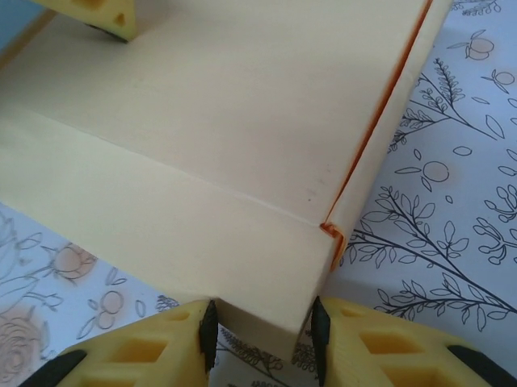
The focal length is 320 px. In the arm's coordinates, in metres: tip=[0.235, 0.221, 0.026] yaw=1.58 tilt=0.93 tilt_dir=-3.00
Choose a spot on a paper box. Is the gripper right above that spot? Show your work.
Paper box: at (207, 152)
Going straight down, the gripper lands at: (264, 313)
Gap right in the picture ~ -0.014 m
Gap up in the picture ~ 0.045 m
Picture right, in the arm's axes = (cos(yaw), sin(yaw)) = (cos(1.58), sin(1.58)) = (-0.009, 1.000)
Picture up, in the arm's axes = (-sin(yaw), cos(yaw)) = (-1.000, -0.009)
Move = gap right * picture right + gap up * picture up = -0.014 * (-0.009, 1.000) + 0.045 * (-1.000, -0.009) = (-0.045, -0.014) m
New position = tip + move = (0.235, 0.221) + (-0.045, -0.014) = (0.190, 0.207) m
Length of the move = sqrt((-0.045)**2 + (-0.014)**2) = 0.047 m
Lined up (within 0.02 m)? 0.047 >= 0.02, so no
